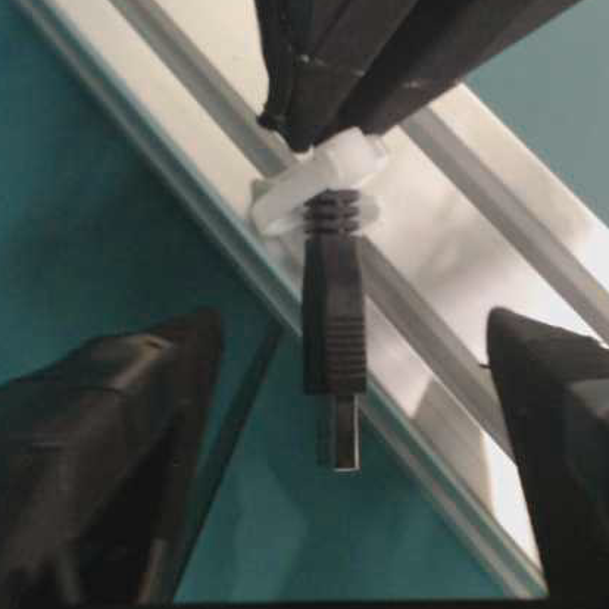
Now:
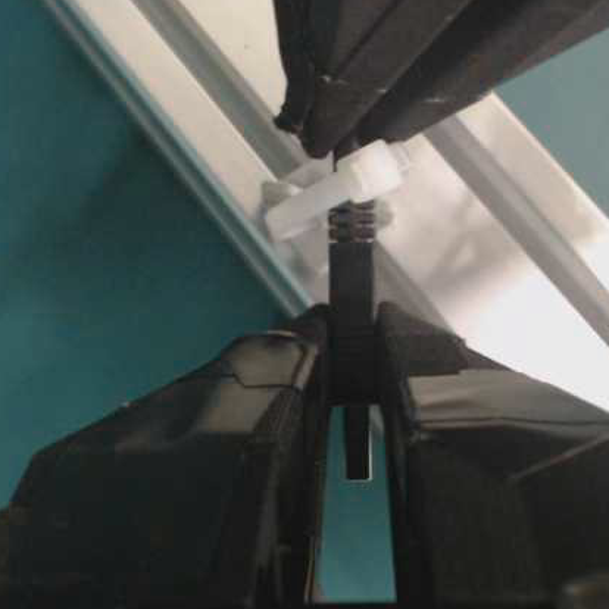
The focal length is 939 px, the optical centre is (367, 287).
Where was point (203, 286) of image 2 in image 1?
[198, 298]
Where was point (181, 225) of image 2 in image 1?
[176, 240]
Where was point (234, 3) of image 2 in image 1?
[225, 21]
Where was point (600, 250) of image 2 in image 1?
[588, 245]
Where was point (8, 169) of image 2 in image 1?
[6, 190]
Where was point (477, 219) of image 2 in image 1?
[463, 218]
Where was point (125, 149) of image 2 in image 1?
[122, 169]
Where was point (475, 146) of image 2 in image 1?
[462, 149]
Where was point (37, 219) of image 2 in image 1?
[35, 237]
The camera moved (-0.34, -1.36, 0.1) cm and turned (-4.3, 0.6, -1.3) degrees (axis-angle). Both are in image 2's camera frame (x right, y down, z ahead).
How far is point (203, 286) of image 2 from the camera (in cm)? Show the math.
Match in image 1: (198, 298)
Lens distortion: small
Corrected for the turn = (198, 298) rotated by (4.3, -0.6, 1.3) degrees = (188, 223)
Parallax in y = 223 - 286 = -63 px
Pixels from centre = 223 - 287 = -64 px
Depth = (focal length * move down - pixels from centre * move ahead) / parallax = (939 * (-1.36) - (-64) * 0.1) / (-63) = (-1277.04 - (-6.4)) / (-63) = -1270.64 / (-63) = 20.2 cm
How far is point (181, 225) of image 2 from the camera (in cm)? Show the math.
Match in image 1: (176, 240)
Lens distortion: small
Corrected for the turn = (176, 240) rotated by (4.3, -0.6, 1.3) degrees = (166, 164)
Parallax in y = 164 - 225 = -61 px
Pixels from centre = 164 - 287 = -123 px
Depth = (focal length * move down - pixels from centre * move ahead) / parallax = (939 * (-1.36) - (-123) * 0.1) / (-61) = (-1277.04 - (-12.3)) / (-61) = -1264.74 / (-61) = 20.7 cm
